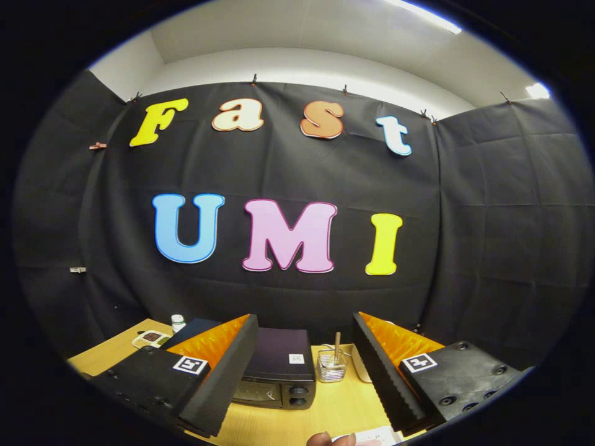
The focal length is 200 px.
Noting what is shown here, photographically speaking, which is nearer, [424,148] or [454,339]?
[454,339]

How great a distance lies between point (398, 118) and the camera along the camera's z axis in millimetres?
983

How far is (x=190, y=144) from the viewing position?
802mm

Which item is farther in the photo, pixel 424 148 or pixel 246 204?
pixel 424 148

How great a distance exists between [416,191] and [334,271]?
63.7 centimetres

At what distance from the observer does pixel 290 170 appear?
33.37 inches

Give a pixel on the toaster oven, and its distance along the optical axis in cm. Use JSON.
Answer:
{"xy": [278, 368], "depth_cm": 29.0}

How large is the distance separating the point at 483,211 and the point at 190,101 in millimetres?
1747

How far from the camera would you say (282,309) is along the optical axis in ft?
2.502

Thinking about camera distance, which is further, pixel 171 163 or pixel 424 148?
pixel 424 148

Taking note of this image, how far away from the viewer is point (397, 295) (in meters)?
0.833

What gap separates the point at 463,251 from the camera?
80.0 centimetres

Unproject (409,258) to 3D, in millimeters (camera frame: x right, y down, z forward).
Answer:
(545, 195, 866)

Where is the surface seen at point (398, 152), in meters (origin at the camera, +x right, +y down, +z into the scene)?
(0.540, -0.445, 0.943)

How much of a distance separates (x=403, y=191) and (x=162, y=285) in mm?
1252

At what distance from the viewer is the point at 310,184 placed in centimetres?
84.9

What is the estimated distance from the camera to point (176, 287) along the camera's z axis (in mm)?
725

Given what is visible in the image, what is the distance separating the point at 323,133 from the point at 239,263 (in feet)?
2.562
